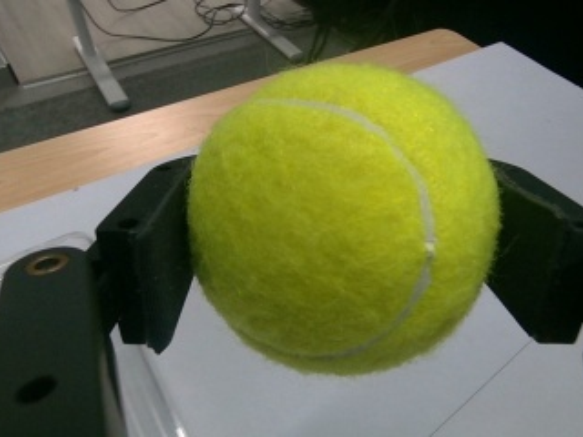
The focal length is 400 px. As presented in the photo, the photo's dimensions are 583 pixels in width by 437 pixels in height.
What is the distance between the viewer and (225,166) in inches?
3.21

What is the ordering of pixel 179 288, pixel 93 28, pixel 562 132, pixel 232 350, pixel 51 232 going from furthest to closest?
pixel 93 28
pixel 562 132
pixel 51 232
pixel 232 350
pixel 179 288

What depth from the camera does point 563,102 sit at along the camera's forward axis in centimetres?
48.7

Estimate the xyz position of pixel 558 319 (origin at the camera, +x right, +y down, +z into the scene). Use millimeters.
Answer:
(57, 21, 81)

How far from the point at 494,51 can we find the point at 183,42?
5.327ft

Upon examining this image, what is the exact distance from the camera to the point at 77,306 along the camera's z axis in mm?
64

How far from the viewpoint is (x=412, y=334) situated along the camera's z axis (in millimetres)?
78

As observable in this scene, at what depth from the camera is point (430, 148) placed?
0.243 feet

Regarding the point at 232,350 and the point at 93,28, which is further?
the point at 93,28

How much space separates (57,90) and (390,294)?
180.7 cm

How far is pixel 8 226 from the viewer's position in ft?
1.000

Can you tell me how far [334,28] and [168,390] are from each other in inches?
83.97

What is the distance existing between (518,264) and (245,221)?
0.207 ft

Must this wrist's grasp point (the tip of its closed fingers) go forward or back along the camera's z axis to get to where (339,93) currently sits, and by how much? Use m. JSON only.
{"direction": "back", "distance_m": 0.030}

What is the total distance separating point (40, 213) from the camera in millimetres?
314

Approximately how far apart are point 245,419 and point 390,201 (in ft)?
0.669

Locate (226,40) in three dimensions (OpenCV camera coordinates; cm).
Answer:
(-30.7, -84.9, 189.8)

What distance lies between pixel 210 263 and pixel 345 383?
0.630 feet

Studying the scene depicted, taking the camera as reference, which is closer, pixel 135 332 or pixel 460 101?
pixel 135 332

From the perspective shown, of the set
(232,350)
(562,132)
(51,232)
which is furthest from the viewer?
(562,132)

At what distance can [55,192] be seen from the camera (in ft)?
1.178

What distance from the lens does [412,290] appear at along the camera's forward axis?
0.073 m

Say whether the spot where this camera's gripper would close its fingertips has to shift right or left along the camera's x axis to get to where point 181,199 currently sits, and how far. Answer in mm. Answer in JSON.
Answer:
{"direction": "left", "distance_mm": 35}

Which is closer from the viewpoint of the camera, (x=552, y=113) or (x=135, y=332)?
(x=135, y=332)

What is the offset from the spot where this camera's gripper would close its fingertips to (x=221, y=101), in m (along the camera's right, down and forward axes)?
(-0.091, -0.132, 0.357)

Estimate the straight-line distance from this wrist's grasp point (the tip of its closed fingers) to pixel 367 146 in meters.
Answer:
0.037

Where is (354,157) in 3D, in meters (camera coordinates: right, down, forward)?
(0.012, -0.011, 0.072)
